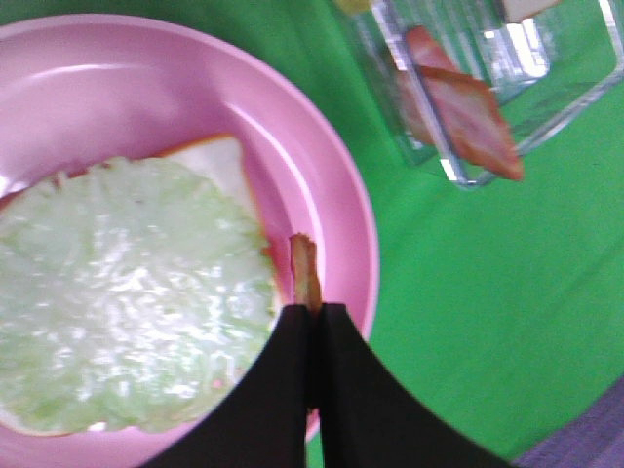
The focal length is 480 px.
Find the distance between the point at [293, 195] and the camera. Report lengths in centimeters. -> 23.4
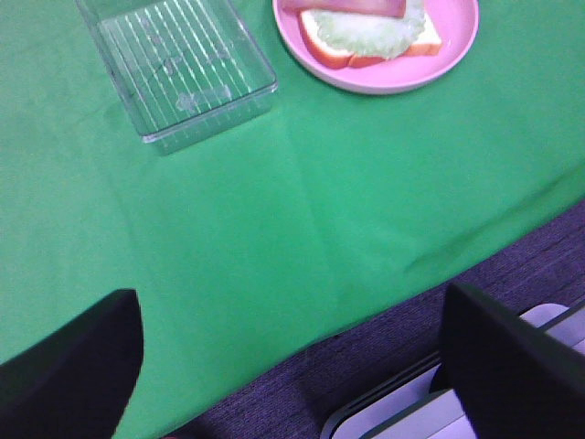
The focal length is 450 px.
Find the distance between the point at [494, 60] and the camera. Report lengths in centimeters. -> 48.3
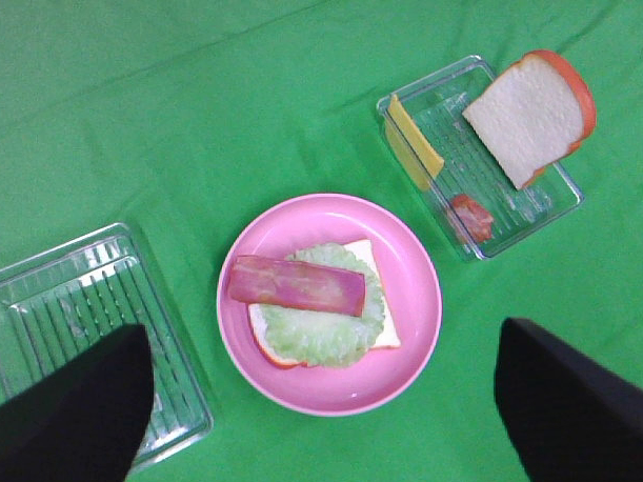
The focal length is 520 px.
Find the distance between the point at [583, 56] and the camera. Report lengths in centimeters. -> 63.3
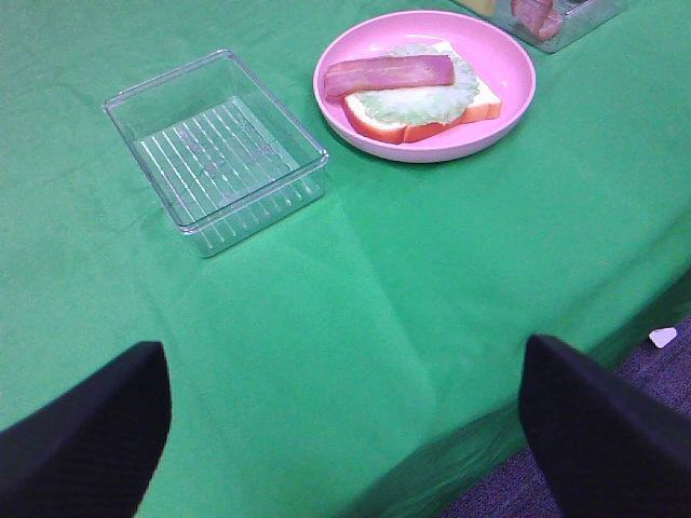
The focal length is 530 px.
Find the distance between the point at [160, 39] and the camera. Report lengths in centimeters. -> 63.7
